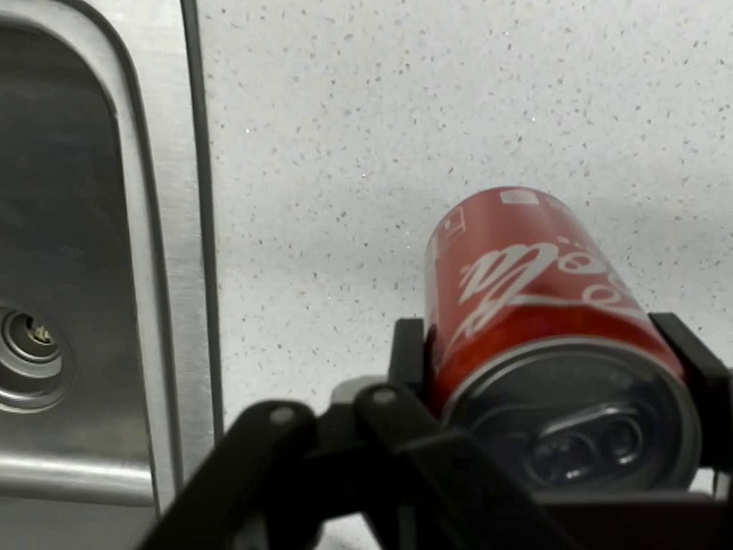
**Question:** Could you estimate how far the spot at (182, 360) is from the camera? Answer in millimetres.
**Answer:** It's 407 mm away.

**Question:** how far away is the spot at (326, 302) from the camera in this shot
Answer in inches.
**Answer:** I'd estimate 15.2 in.

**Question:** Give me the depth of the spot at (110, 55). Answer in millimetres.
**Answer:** 344 mm.

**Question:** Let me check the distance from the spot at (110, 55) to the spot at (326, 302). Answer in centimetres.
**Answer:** They're about 17.3 cm apart.

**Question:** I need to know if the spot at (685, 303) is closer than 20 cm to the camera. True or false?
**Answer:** False

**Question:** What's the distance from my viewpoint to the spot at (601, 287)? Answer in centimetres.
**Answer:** The spot at (601, 287) sits about 14.2 cm away.

